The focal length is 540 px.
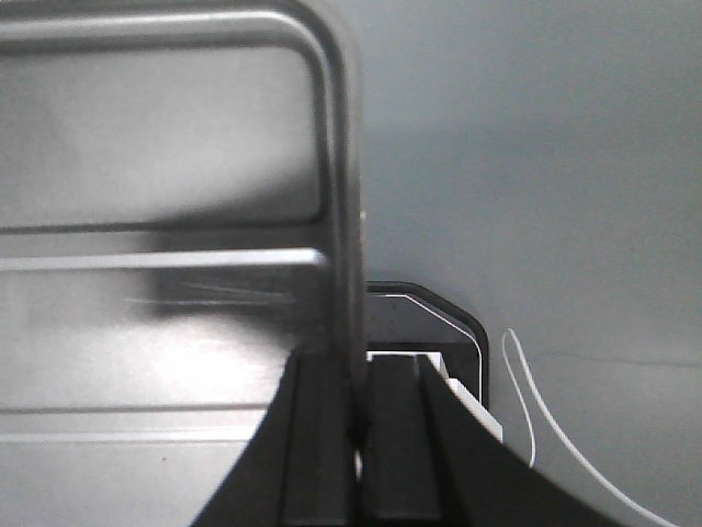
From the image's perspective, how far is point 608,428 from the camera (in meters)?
1.009

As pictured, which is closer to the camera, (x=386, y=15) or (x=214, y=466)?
(x=214, y=466)

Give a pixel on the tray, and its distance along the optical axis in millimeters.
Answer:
[142,331], 132 millimeters

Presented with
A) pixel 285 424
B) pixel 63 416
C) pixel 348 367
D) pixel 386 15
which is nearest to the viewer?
pixel 285 424

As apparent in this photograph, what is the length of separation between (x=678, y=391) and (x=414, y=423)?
1.119m

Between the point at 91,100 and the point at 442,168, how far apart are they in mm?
867

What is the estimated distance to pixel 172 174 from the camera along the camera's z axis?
5.07 inches

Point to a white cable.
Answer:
[547, 417]

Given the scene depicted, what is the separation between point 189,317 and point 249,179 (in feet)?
0.120

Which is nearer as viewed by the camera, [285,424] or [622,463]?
[285,424]

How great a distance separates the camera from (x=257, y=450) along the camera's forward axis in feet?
0.275

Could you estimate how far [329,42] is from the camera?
126 millimetres

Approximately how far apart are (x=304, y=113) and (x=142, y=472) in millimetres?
112

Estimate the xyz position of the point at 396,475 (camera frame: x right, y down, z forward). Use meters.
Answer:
(0.007, 0.035, 0.082)

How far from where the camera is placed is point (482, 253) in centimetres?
97.4

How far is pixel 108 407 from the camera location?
0.148m

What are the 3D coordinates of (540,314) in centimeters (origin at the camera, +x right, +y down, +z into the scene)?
(34.2, 12.4, 98.3)

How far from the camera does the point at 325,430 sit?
8.9 cm

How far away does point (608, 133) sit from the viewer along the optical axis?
0.948 m
